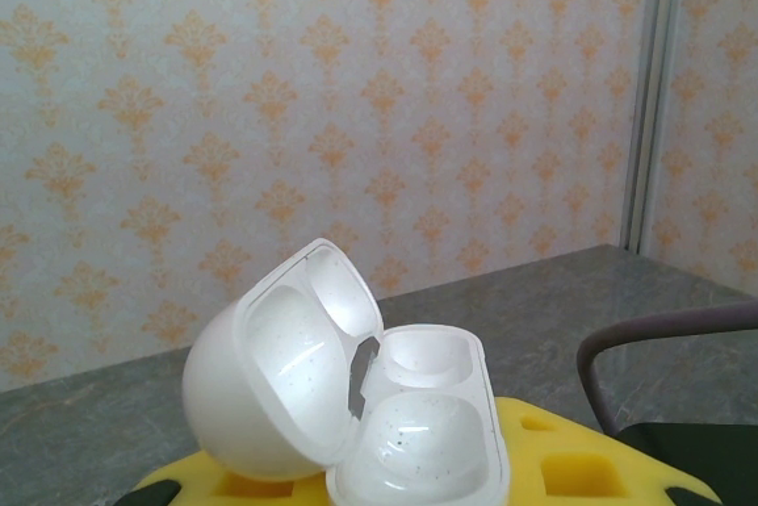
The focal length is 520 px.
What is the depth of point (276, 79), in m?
0.590
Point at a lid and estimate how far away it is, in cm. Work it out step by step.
Position in the image: (296, 337)
Endpoints: (235, 305), (350, 439)
Size in the image = sqrt((350 - 235)^2 + (439 - 305)^2) = 177 px
Actual size ≈ 2.1 cm
Depth = focal length * actual size / size in the image = 520 * 2.1 / 177 = 6.2 cm
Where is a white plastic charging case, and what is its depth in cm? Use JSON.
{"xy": [293, 396], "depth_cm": 5.8}
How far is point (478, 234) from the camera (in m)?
0.795
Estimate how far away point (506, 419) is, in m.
0.077
